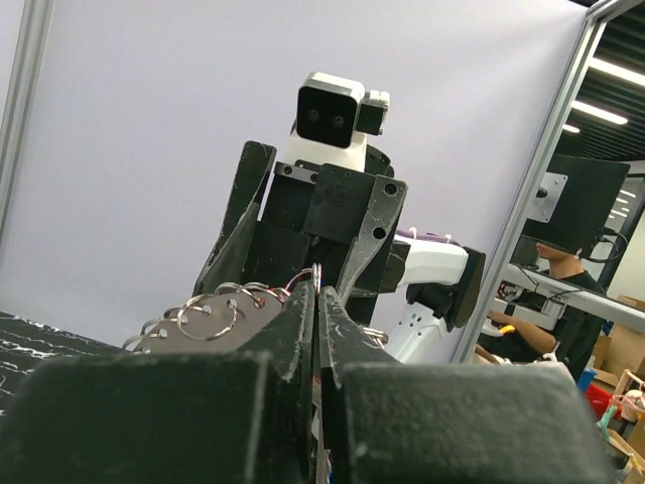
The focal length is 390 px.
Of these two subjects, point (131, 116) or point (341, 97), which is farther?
point (131, 116)

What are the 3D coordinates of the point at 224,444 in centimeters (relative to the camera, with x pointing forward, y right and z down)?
(3.3, -0.8, 1.7)

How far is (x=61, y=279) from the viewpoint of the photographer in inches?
32.93

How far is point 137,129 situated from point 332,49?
42.3 cm

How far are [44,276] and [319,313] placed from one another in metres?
0.94

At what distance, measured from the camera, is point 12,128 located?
774 mm

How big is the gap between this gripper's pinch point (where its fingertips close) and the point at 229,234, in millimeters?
95

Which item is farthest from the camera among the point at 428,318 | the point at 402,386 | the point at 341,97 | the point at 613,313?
the point at 613,313

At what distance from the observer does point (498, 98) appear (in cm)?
79.3

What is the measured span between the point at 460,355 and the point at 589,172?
1.639ft

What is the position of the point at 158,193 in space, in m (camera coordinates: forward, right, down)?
(0.812, -0.343, -0.109)

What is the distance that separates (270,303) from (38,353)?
756 millimetres

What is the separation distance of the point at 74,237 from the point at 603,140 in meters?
5.11

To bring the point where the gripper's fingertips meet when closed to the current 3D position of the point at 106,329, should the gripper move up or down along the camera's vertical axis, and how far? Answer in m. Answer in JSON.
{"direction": "down", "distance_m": 0.163}

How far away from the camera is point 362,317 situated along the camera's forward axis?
0.26 m

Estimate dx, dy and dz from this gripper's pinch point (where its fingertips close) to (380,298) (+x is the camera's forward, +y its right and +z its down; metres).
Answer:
(0.732, 0.128, 0.100)

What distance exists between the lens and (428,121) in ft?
2.62

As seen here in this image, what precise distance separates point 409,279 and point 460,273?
0.13 m

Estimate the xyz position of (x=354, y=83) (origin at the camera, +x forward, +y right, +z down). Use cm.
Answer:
(27.4, 2.1, -11.4)

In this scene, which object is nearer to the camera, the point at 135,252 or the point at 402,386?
the point at 402,386

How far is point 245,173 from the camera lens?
25.5 cm

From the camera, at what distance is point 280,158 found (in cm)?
80.6

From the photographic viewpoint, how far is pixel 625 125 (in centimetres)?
384.7

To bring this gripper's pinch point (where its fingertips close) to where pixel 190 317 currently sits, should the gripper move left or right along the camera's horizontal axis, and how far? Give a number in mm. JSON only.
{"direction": "left", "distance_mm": 52}

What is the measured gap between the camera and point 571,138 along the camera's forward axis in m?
4.45

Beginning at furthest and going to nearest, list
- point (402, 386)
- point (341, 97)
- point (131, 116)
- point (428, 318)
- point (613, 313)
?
point (613, 313) → point (131, 116) → point (428, 318) → point (341, 97) → point (402, 386)

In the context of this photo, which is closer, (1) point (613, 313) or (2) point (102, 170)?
(2) point (102, 170)
